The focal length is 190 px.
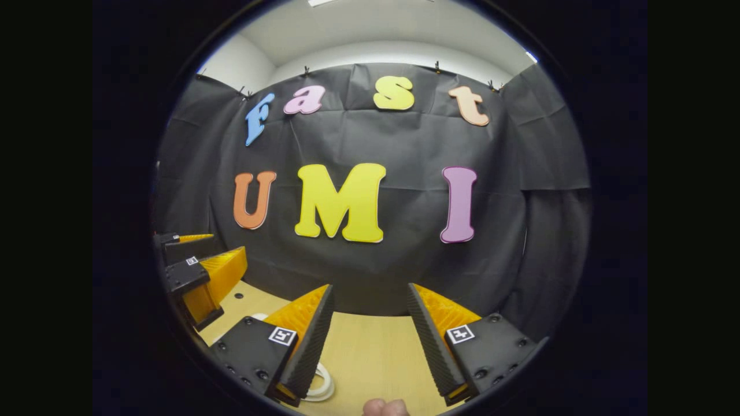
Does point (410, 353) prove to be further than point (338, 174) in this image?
No

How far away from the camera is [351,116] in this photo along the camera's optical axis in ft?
2.270

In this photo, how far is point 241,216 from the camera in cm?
79.8

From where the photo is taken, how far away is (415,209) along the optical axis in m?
0.674

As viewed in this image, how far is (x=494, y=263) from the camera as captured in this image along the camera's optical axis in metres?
0.672

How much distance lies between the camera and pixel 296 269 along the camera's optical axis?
752mm

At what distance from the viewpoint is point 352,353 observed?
1.502 feet

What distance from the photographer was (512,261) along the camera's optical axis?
2.251 feet

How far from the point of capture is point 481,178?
65.4 cm

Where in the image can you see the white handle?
[325,388]

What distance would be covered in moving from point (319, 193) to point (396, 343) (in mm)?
688

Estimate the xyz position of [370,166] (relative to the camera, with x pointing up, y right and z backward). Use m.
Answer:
(0.254, 0.016, -0.685)

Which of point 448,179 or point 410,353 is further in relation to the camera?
point 448,179

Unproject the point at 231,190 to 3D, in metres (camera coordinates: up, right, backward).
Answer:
(0.213, -0.723, -0.815)

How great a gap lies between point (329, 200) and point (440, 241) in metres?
0.458

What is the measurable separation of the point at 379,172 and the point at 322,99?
51.3 cm

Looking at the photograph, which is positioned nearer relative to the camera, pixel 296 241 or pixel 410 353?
pixel 410 353

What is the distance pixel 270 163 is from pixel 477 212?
36.54 inches
